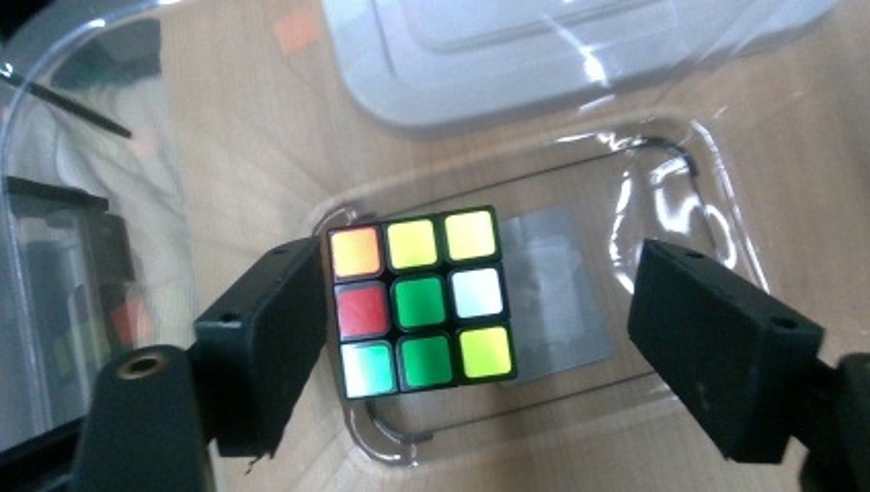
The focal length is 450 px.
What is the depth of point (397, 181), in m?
0.211
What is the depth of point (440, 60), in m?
0.216
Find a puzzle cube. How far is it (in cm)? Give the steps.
Location: (423, 304)
Edge pixels: (409, 218), (430, 389)
Span in the image = sqrt((430 - 409)^2 + (389 - 218)^2) = 172 px
Actual span ≈ 5.5 cm
Depth = focal length * actual span / span in the image = 450 * 5.5 / 172 = 14.4 cm
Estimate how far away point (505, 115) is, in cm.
21.2
